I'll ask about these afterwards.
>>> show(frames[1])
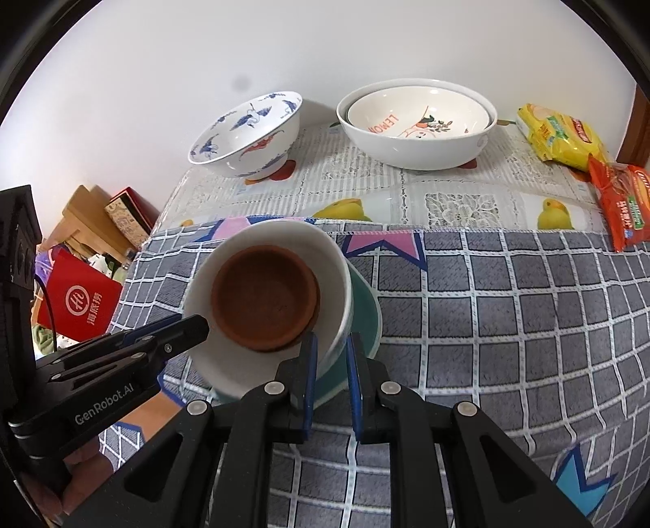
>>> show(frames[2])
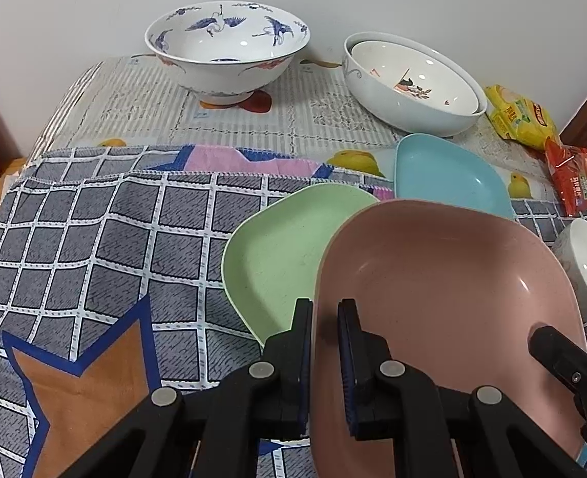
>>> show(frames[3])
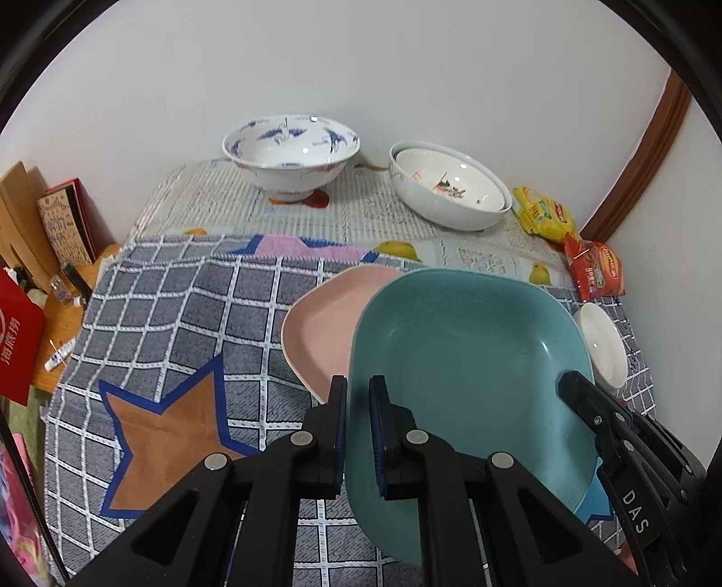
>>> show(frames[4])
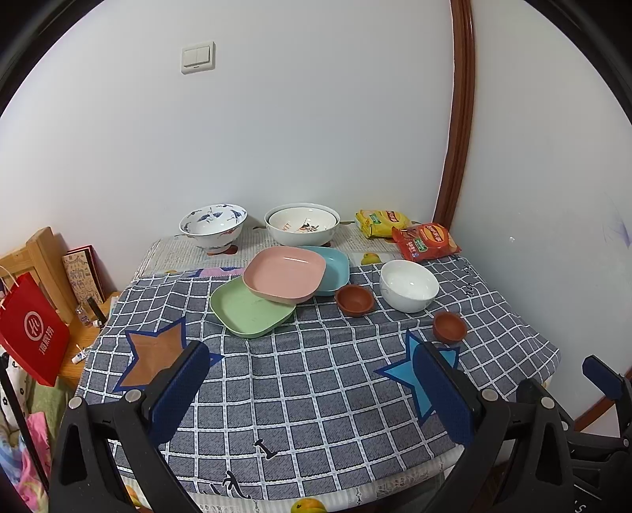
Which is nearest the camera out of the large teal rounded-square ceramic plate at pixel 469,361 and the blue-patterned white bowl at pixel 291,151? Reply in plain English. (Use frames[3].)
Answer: Of the blue-patterned white bowl at pixel 291,151 and the large teal rounded-square ceramic plate at pixel 469,361, the one nearer the lens is the large teal rounded-square ceramic plate.
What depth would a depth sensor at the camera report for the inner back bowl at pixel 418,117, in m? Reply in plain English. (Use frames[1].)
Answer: The inner back bowl at pixel 418,117 sits 0.30 meters from the camera.
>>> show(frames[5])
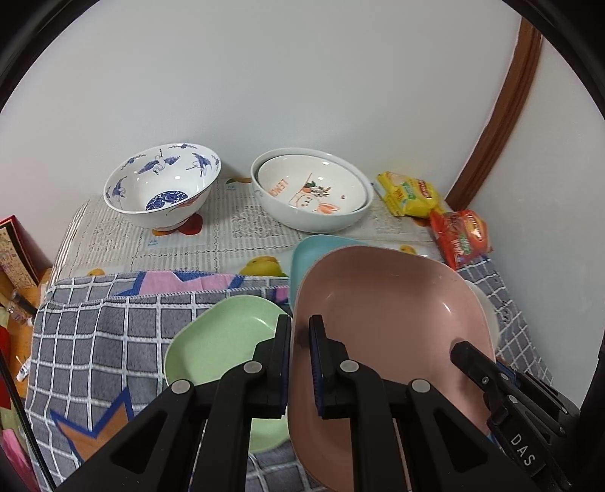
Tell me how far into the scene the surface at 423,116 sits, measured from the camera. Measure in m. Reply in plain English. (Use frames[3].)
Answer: The surface at 423,116 has a depth from the camera of 0.37 meters.
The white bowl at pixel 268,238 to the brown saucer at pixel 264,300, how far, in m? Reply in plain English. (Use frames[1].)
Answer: The white bowl at pixel 268,238 and the brown saucer at pixel 264,300 are 0.05 meters apart.
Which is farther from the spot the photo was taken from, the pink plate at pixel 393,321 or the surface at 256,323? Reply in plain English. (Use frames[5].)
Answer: Comparing how far the pink plate at pixel 393,321 and the surface at 256,323 are from the camera, the farther is the surface at 256,323.
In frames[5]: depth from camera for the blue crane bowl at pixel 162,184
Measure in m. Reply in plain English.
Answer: The camera sees the blue crane bowl at pixel 162,184 at a depth of 0.33 meters.
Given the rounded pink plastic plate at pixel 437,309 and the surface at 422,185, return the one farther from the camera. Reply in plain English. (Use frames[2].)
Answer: Comparing how far the rounded pink plastic plate at pixel 437,309 and the surface at 422,185 are from the camera, the farther is the surface at 422,185.
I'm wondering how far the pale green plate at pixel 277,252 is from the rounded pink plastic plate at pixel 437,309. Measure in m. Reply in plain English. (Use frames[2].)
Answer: distance from the rounded pink plastic plate at pixel 437,309 to the pale green plate at pixel 277,252 is roughly 0.13 meters
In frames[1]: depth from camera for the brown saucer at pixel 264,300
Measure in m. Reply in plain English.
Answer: From the look of it, the brown saucer at pixel 264,300 is 0.17 meters from the camera.
